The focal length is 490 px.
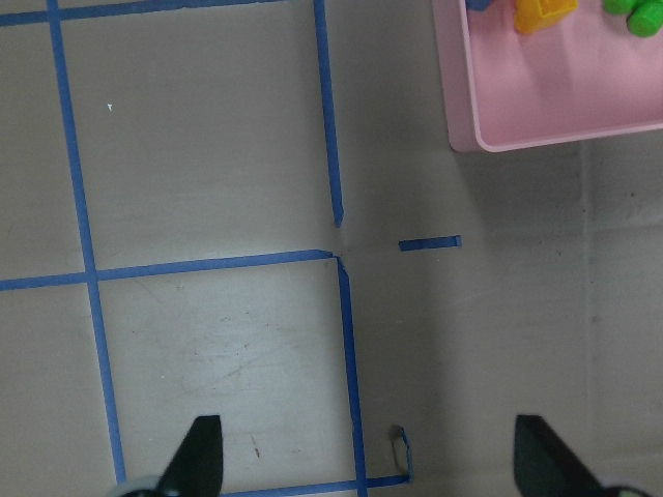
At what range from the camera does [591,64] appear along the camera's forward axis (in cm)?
43.9

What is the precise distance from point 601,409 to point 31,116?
0.627m

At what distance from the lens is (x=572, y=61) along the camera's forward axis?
17.25 inches

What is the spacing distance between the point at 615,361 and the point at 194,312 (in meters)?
0.431

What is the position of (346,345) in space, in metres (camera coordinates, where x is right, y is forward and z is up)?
(0.006, 0.481, -0.098)

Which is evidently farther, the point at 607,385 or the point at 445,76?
the point at 607,385

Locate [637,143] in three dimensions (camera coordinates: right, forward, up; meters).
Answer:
(0.281, 0.456, 0.098)

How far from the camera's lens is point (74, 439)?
48.9cm

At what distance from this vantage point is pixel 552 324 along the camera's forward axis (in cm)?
48.9

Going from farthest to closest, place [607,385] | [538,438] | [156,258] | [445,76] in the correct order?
[607,385] > [156,258] > [445,76] > [538,438]

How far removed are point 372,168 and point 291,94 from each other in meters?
0.098

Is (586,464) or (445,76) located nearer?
(445,76)

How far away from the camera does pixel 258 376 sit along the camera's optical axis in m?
0.485

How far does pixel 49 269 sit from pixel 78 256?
31 mm

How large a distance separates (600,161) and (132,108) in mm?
435

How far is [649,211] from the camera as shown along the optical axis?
0.470 m

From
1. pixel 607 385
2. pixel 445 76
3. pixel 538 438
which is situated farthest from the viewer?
pixel 607 385

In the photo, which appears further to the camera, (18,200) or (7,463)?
(7,463)

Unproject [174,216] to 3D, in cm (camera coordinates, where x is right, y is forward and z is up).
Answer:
(-15.4, 45.2, 2.8)

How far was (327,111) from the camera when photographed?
1.441 ft

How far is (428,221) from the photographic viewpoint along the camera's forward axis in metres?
0.462

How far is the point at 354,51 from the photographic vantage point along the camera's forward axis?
1.411 ft

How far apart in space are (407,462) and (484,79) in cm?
38.6
